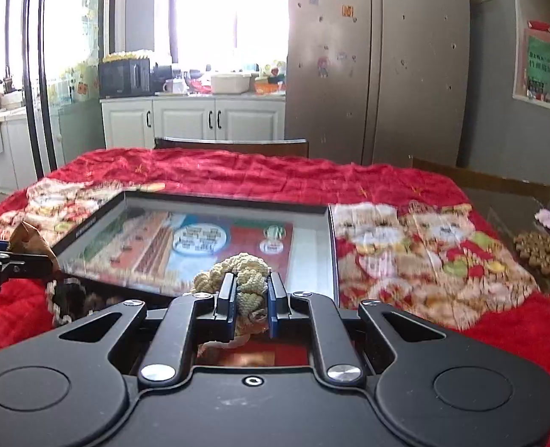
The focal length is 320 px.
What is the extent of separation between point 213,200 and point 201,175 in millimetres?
188

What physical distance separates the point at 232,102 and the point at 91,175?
4.478 ft

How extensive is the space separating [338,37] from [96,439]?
1.533 metres

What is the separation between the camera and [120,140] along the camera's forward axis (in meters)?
2.040

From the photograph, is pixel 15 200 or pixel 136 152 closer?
pixel 15 200

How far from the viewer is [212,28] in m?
2.038

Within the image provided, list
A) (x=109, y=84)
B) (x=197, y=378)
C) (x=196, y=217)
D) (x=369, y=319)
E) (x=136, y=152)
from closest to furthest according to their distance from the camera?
(x=197, y=378), (x=369, y=319), (x=196, y=217), (x=136, y=152), (x=109, y=84)

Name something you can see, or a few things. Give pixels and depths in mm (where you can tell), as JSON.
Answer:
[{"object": "box", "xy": [329, 244]}, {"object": "colourful printed sheet", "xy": [203, 242], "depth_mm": 400}, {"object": "brown beaded mat", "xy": [545, 255]}, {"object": "packet", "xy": [30, 242], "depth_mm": 193}, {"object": "cream knotted rope ring", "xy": [241, 276]}]

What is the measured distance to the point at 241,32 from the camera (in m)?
2.024

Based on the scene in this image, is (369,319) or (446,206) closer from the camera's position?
(369,319)

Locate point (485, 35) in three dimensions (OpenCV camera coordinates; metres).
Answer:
(1.041, -0.874, 1.075)

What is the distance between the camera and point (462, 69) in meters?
1.210

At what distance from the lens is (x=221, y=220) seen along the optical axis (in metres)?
0.446

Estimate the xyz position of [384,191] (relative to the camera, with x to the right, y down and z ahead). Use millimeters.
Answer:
(207, -58, 574)

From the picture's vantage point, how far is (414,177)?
25.70 inches

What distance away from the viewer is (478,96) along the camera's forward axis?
122.9cm

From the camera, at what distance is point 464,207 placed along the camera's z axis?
0.508 m

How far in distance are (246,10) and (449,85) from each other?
153.8cm
